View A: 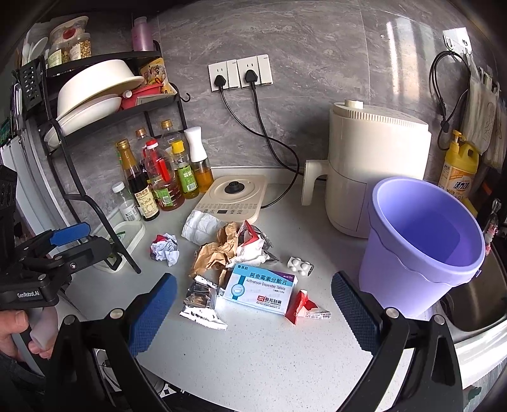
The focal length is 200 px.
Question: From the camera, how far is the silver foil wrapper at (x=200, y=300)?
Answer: I'd say 25.7 cm.

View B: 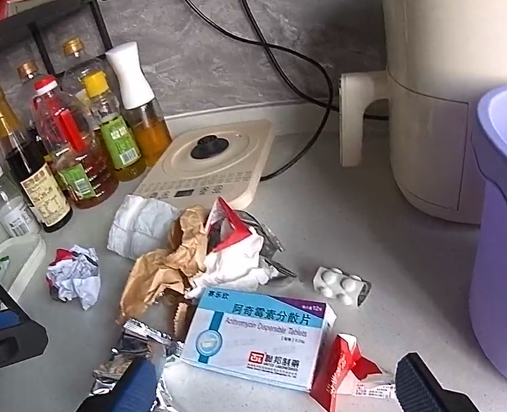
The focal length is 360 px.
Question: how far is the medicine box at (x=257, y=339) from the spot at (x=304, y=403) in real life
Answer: My estimate is 5.8 cm.

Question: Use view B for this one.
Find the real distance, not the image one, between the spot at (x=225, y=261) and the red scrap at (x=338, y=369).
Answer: Approximately 13.5 cm.

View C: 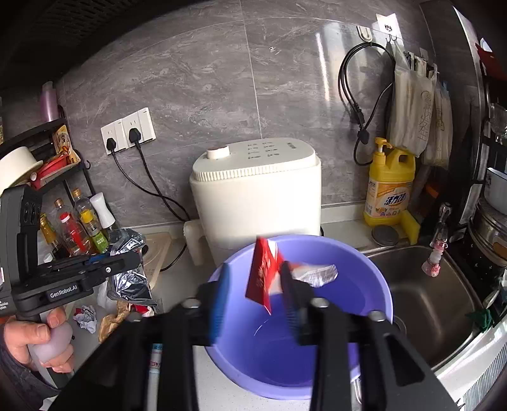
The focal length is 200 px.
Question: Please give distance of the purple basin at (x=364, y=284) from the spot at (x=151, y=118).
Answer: About 52.8 cm, straight-line.

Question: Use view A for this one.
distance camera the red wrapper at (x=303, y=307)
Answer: Its depth is about 27.3 cm.

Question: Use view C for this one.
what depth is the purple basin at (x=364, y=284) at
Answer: 18.8 cm or so.

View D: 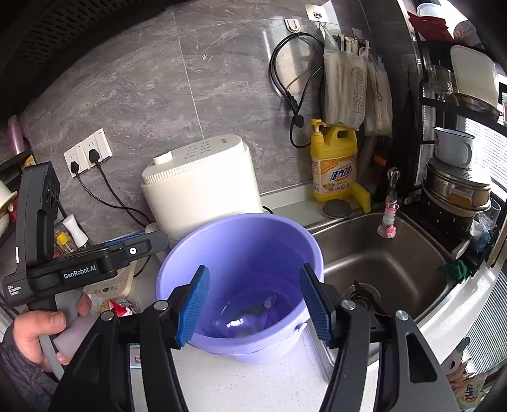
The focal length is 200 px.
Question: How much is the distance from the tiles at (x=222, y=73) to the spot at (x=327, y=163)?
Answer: Roughly 34.8 cm.

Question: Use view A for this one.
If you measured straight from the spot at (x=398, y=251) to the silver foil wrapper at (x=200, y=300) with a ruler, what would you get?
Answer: I get 25.8 cm.

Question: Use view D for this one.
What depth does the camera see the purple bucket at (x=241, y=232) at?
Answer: Looks like 28.8 cm.

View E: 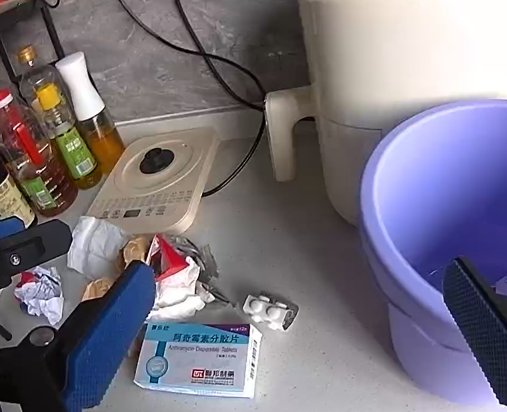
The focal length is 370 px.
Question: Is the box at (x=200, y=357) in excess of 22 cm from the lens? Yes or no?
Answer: yes

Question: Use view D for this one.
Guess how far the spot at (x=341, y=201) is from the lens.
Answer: Approximately 51.0 cm.

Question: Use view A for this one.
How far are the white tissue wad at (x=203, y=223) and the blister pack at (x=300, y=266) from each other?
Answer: I get 22.9 cm.

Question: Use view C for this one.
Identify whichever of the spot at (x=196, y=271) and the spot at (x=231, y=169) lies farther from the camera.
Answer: My answer is the spot at (x=196, y=271).

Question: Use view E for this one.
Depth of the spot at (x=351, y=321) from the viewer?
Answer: Looks like 30.1 cm.

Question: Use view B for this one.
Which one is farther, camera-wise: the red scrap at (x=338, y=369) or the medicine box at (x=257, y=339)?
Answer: The medicine box, it's more distant.

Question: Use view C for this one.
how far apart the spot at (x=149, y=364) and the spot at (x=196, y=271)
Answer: Just about 40.0 cm.

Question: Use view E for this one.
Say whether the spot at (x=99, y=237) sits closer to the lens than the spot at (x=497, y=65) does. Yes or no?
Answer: no

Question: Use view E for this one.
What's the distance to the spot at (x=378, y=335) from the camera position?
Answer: It's 28.4 cm away.

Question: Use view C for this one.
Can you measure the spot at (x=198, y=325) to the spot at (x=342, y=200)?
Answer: I'd say 51.5 cm.

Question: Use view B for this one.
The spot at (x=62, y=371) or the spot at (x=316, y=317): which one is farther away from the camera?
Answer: That would be the spot at (x=62, y=371).

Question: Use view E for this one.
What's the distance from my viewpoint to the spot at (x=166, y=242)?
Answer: The camera is 33.4 cm from the spot at (x=166, y=242).

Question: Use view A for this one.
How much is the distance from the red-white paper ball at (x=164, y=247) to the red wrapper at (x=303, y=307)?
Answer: My estimate is 28.5 cm.

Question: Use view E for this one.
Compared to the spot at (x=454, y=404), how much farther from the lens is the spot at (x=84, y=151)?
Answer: 32.7 cm behind.

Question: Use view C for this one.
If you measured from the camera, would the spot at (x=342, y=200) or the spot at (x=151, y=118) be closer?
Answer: The spot at (x=151, y=118) is nearer the lens.

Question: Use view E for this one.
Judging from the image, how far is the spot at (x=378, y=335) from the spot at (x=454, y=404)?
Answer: I'd say 9.1 cm.

